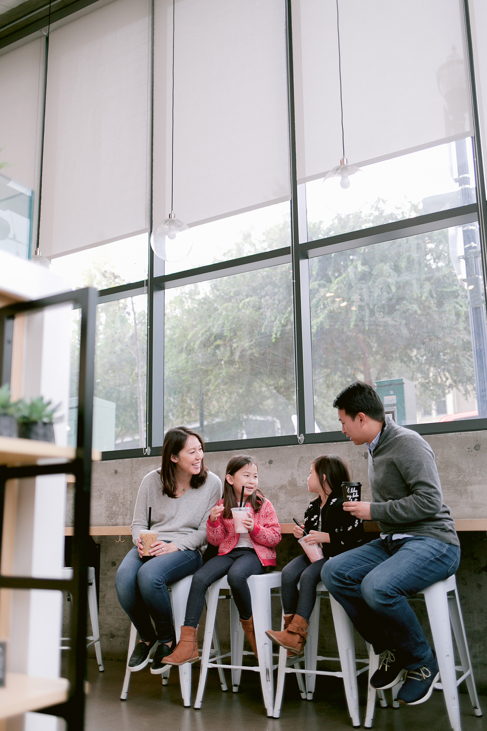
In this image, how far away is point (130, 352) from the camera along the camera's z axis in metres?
4.36

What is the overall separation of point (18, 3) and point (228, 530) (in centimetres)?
443

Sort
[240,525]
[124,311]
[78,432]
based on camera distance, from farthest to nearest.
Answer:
1. [124,311]
2. [240,525]
3. [78,432]

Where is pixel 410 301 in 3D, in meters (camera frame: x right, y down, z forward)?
(0.91, -0.35, 3.39)

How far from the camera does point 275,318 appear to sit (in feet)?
12.5

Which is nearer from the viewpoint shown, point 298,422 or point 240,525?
point 240,525

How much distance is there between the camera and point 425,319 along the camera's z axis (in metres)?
3.33

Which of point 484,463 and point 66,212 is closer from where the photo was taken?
point 484,463

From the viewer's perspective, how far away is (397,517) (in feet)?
7.68

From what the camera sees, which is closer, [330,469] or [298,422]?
[330,469]

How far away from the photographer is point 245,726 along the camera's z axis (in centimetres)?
236

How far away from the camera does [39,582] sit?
1.29 meters

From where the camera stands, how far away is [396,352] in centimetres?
338

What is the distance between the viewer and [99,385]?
4497 millimetres

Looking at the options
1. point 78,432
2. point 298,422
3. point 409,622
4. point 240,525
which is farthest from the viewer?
point 298,422

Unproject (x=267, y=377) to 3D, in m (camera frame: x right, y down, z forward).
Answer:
(0.15, 0.08, 3.78)

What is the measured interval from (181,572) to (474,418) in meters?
1.58

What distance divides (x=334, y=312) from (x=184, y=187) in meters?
1.42

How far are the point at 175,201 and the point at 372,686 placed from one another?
3161mm

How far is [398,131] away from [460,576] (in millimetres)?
2351

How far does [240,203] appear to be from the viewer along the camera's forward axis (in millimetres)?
3916

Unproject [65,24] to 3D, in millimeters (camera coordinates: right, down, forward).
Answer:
(-1480, -2837, 5154)

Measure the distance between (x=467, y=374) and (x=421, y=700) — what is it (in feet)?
5.21
